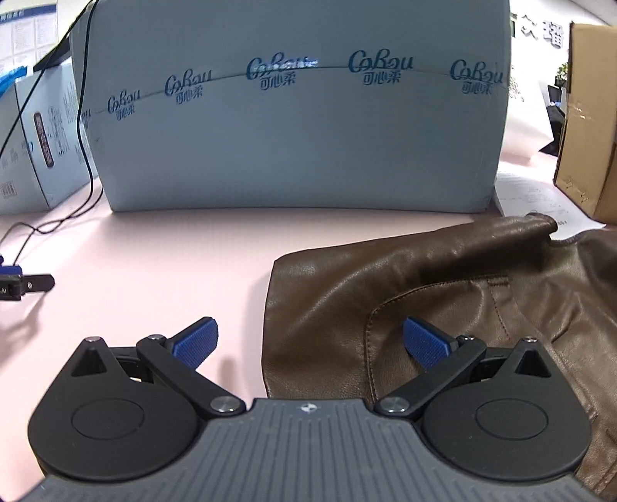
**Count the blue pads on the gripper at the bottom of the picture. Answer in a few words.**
Two blue pads

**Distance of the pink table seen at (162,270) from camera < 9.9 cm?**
no

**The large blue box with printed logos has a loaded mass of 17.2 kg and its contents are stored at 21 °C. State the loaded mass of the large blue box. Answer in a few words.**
17.2 kg

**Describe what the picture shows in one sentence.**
A gripper with dark jaws and blue pads faces a brown leather-like garment on a pale table, with blue boxes and a cardboard box behind it.

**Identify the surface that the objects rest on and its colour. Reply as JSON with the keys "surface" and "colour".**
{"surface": "table", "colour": "pale pink"}

